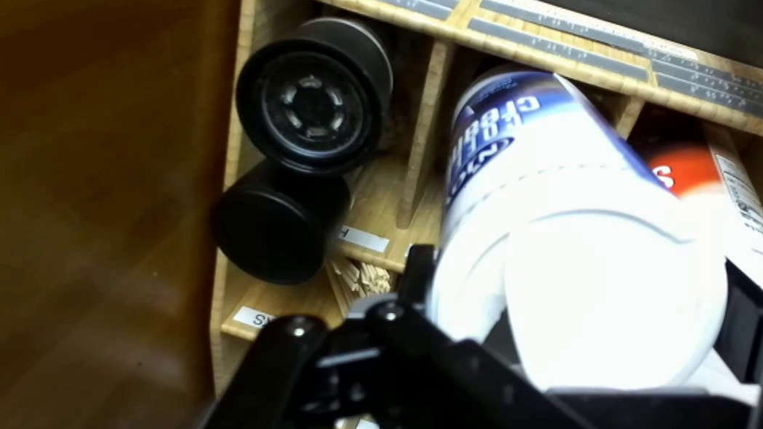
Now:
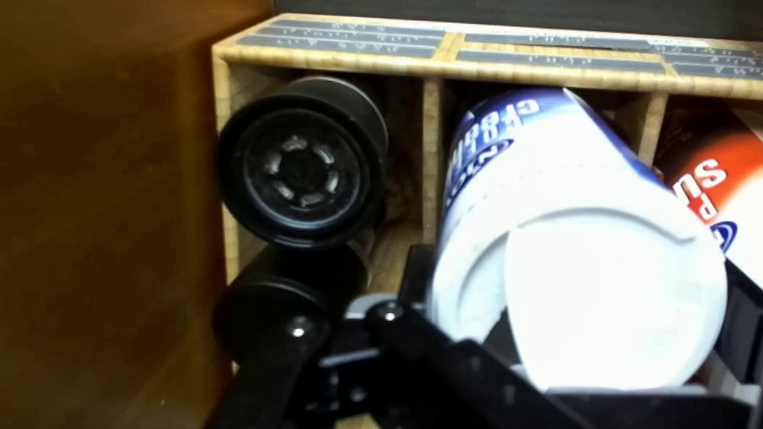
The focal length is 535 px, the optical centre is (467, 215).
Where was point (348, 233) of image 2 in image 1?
[343, 167]
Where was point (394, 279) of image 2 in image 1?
[374, 208]
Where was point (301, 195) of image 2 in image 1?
[308, 126]
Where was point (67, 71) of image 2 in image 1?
out of view
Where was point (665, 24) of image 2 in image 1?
[666, 27]
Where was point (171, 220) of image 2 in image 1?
[184, 119]
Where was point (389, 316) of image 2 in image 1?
on the gripper
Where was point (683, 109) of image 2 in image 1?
[659, 112]
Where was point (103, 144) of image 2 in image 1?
[139, 45]
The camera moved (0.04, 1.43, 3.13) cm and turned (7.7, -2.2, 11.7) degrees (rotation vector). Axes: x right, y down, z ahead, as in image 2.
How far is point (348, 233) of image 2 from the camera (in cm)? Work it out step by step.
In image 1: (343, 167)
Lens distortion: small
Corrected for the turn = (343, 167) rotated by (-7.7, 2.2, -11.7) degrees = (365, 262)
Parallax in y = 262 − 233 = 29 px
Pixels from centre = 262 − 215 = 47 px
Depth = (focal length × move down − pixels from centre × move ahead) / parallax = (535 × 1.43 − 47 × 3.13) / 29 = (765.05 − 147.11) / 29 = 617.94 / 29 = 21.3 cm
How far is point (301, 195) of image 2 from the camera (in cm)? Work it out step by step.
In image 1: (308, 126)
Lens distortion: small
Corrected for the turn = (308, 126) rotated by (-7.7, 2.2, -11.7) degrees = (324, 230)
Parallax in y = 230 − 195 = 35 px
Pixels from centre = 230 − 215 = 15 px
Depth = (focal length × move down − pixels from centre × move ahead) / parallax = (535 × 1.43 − 15 × 3.13) / 35 = (765.05 − 46.95) / 35 = 718.1 / 35 = 20.5 cm
